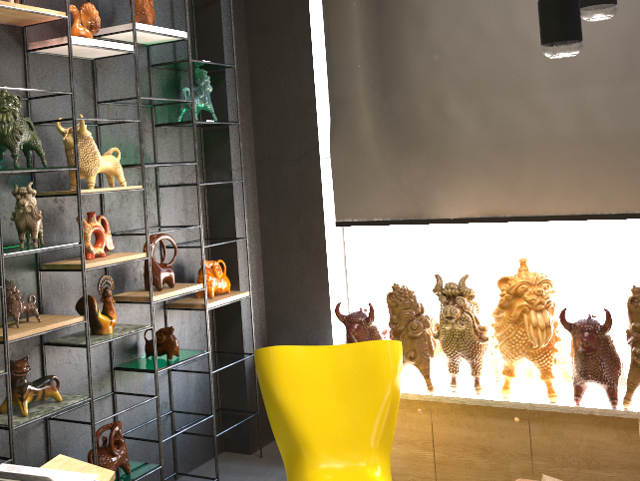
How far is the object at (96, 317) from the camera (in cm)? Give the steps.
Endpoints: (103, 275), (108, 334)
True span: about 27.7 cm
Span in pixels = sqrt((108 - 103)^2 + (334 - 275)^2) = 59 px
Focal length: about 880 px
Depth = focal length * true span / span in pixels = 880 * 27.7 / 59 = 413.2 cm
